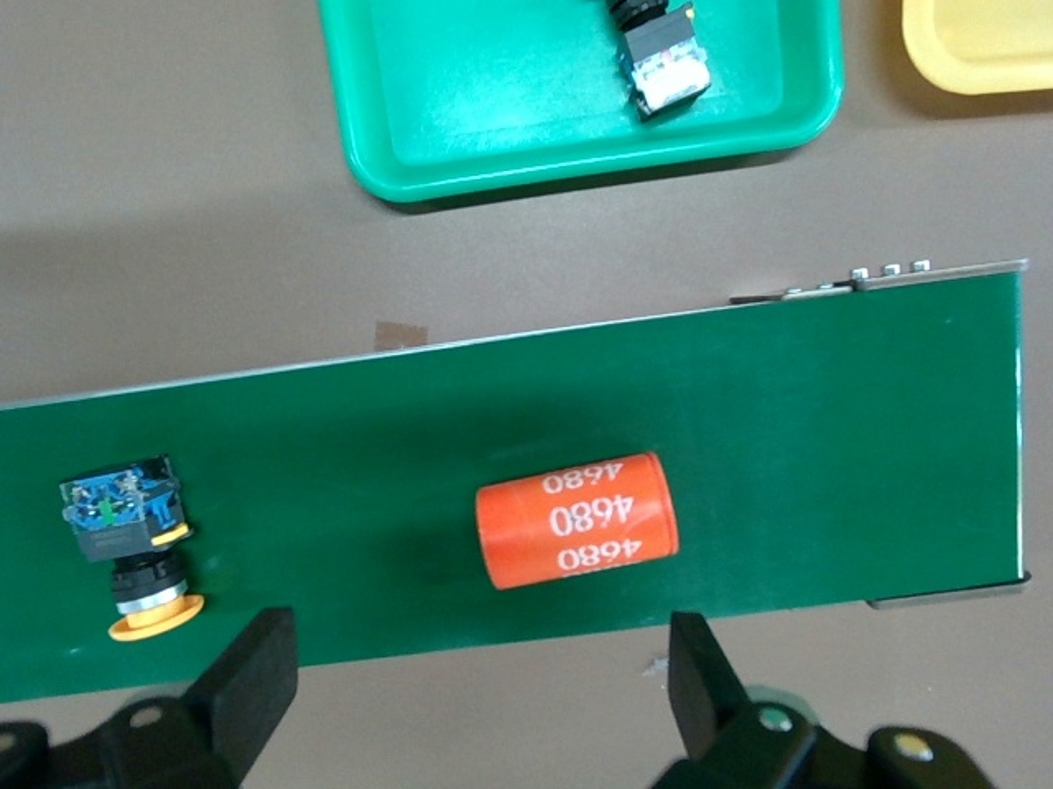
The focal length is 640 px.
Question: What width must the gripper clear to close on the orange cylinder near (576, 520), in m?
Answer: 0.041 m

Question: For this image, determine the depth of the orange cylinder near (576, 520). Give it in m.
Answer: 0.245 m

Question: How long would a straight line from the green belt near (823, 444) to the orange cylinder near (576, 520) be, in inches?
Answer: 5.2 in

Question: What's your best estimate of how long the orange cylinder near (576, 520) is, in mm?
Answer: 76 mm

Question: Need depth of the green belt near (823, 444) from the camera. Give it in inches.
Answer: 11.6 in

